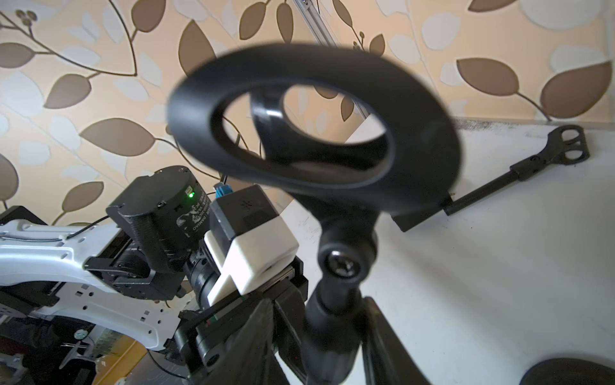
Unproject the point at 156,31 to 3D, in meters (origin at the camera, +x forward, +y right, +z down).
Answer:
(0.546, -0.397, -0.372)

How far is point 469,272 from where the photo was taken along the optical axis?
304 millimetres

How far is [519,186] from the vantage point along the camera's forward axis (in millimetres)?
327

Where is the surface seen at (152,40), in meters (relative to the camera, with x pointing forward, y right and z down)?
(0.549, -0.410, -0.353)

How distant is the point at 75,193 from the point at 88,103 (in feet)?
0.772

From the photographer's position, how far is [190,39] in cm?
57.6

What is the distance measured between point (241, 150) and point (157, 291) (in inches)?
10.04

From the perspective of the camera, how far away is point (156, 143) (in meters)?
0.621

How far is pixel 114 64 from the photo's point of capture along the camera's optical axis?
21.12 inches

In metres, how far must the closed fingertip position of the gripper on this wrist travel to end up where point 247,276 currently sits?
0.052

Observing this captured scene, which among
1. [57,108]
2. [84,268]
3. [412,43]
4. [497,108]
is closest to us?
[84,268]

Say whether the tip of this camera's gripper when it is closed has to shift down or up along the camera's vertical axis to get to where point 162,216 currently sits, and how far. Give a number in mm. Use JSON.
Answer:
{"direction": "up", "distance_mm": 28}

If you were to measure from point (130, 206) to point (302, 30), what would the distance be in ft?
2.243

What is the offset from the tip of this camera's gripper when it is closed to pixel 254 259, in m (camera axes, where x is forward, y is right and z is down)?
(0.033, -0.035, -0.011)

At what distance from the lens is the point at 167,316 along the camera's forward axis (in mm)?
444

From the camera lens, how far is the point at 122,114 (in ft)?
1.881

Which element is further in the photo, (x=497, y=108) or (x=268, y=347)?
(x=497, y=108)

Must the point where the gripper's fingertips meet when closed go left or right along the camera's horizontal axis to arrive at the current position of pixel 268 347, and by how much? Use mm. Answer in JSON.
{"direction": "left", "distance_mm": 18}

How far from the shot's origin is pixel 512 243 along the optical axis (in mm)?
292

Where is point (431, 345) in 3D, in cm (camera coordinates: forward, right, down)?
(28.3, 15.6, 19.2)

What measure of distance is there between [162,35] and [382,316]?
2.465 ft

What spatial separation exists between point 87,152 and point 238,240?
721mm

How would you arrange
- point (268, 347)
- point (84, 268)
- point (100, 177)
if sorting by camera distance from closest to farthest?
1. point (268, 347)
2. point (84, 268)
3. point (100, 177)

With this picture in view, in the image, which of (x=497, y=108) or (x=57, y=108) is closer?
(x=497, y=108)

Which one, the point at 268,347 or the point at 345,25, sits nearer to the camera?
the point at 268,347

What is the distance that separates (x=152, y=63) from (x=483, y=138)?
79.4 centimetres

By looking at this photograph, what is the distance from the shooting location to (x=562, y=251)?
0.256 meters
